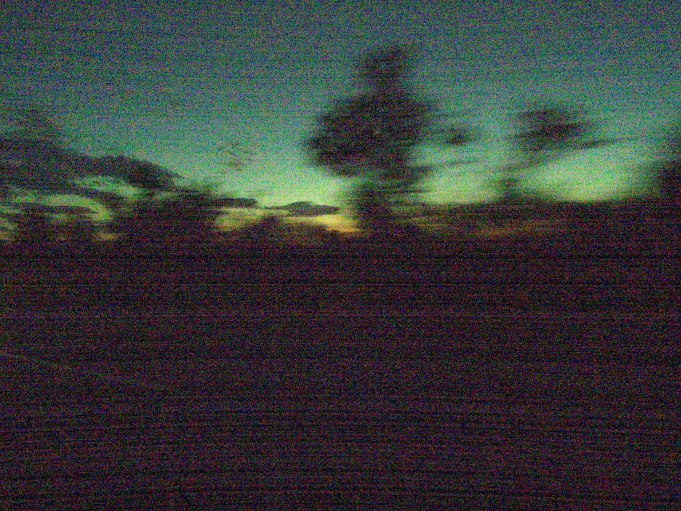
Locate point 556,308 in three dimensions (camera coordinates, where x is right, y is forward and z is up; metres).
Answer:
(5.36, 11.30, -1.28)

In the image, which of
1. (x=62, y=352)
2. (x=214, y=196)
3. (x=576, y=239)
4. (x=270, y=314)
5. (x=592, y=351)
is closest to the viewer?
(x=62, y=352)

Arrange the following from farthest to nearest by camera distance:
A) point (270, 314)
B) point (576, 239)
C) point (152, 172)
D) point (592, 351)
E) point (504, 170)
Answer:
point (152, 172)
point (504, 170)
point (576, 239)
point (270, 314)
point (592, 351)

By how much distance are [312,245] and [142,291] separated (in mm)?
7415

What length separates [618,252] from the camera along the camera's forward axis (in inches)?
553

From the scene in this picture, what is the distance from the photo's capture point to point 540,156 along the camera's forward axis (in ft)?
53.2

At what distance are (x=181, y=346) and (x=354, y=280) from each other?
10.5 metres

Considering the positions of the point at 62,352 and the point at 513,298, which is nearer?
the point at 62,352

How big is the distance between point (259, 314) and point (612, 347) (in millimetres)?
8904

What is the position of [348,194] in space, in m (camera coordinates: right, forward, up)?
(0.31, 17.46, 2.33)

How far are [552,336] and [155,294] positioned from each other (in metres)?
13.6

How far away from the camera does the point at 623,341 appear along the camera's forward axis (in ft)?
29.9

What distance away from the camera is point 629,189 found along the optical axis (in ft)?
47.9

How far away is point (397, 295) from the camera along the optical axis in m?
15.2

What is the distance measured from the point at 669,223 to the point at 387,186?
863cm

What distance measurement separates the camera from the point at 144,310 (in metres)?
14.2

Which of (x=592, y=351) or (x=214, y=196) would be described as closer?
(x=592, y=351)

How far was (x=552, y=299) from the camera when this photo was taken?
38.6 feet

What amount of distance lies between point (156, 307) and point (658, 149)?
56.9ft

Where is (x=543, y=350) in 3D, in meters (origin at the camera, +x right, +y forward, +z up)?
(3.59, 8.00, -1.63)

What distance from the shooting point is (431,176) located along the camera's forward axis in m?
17.7

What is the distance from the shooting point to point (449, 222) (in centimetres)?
1693

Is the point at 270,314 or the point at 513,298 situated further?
the point at 270,314
